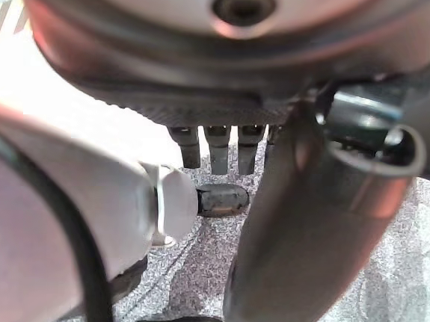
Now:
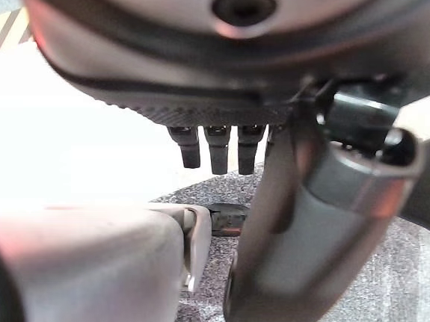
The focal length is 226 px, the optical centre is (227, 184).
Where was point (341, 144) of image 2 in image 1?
on the gripper
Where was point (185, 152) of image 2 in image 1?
on the gripper
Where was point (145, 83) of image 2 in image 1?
on the gripper
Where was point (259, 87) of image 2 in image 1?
on the gripper
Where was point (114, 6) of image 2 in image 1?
on the gripper
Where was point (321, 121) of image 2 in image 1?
on the gripper
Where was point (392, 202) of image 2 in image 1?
on the gripper
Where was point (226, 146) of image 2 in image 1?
on the gripper
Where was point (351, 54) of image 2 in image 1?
on the gripper
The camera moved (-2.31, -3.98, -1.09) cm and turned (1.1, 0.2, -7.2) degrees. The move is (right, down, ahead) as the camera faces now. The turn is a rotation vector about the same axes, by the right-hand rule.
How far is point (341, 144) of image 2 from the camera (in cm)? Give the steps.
In image 1: it moves with the camera, so can't triangulate
Estimated depth ≈ 5.7 cm
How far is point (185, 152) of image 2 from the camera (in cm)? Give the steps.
In image 1: it moves with the camera, so can't triangulate
Estimated depth ≈ 15.7 cm
